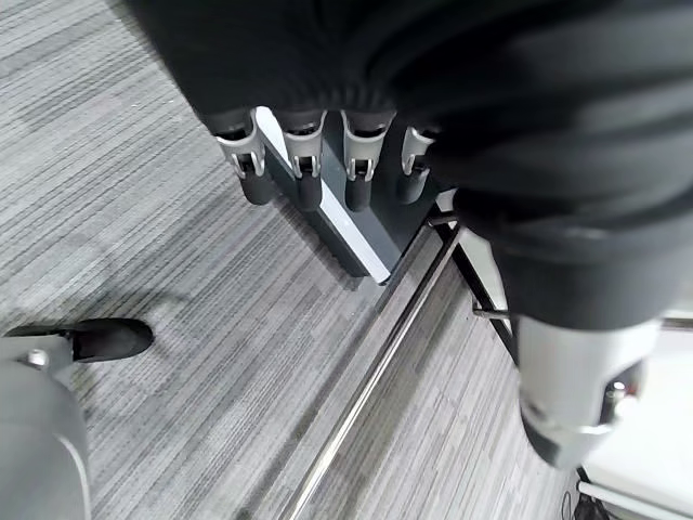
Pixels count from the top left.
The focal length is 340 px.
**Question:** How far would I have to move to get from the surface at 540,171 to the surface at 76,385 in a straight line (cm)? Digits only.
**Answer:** 67.8

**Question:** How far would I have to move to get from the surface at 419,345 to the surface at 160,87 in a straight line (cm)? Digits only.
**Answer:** 87.8

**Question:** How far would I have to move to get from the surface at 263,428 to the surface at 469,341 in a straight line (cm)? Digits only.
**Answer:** 78.3

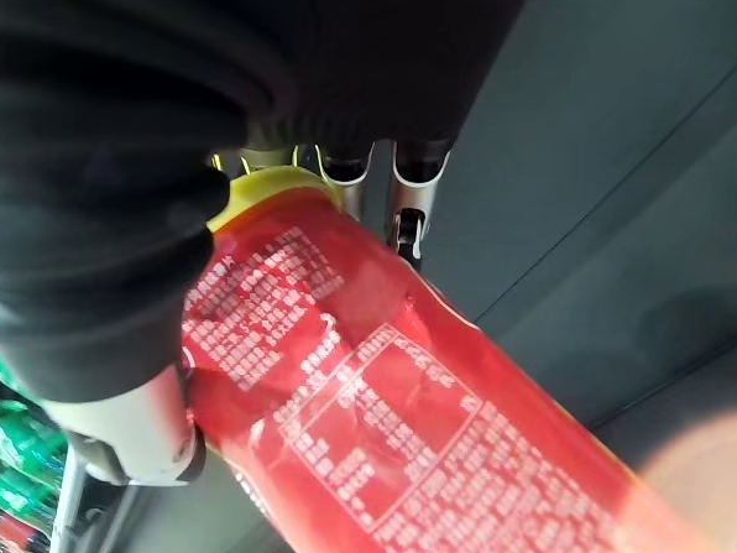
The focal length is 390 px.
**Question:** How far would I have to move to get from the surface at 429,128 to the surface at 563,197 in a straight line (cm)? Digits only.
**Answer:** 37.6

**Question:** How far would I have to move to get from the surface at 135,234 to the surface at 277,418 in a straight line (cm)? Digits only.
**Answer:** 5.1

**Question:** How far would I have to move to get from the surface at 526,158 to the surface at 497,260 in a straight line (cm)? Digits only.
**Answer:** 11.3

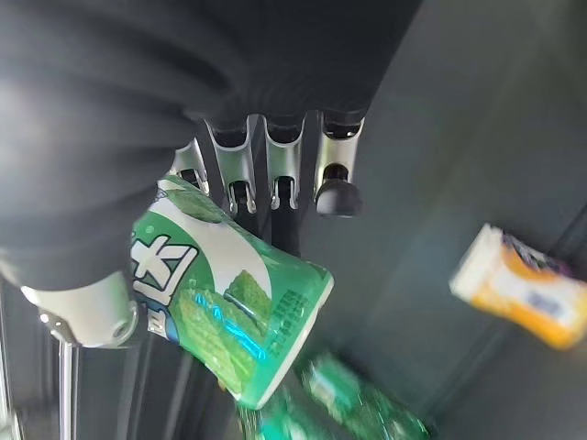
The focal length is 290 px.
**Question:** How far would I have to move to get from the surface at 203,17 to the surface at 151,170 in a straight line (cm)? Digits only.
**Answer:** 3.4

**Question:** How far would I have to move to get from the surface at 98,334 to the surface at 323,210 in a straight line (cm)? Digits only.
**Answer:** 9.3

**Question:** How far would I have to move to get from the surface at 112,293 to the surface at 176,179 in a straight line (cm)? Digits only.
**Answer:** 5.3

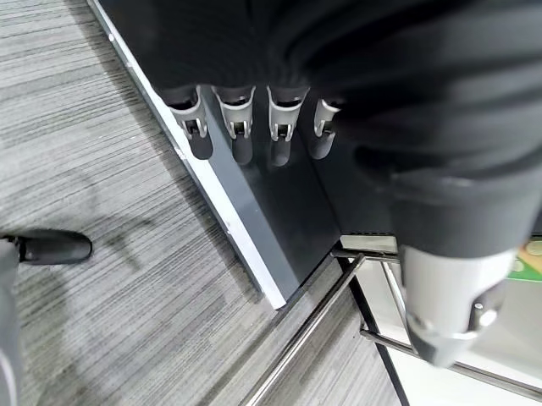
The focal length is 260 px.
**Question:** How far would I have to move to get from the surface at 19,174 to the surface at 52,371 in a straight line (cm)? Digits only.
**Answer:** 37.6

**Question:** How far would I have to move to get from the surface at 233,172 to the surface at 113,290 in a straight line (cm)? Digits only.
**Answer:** 36.1

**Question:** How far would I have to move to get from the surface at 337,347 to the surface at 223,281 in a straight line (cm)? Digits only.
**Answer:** 60.2

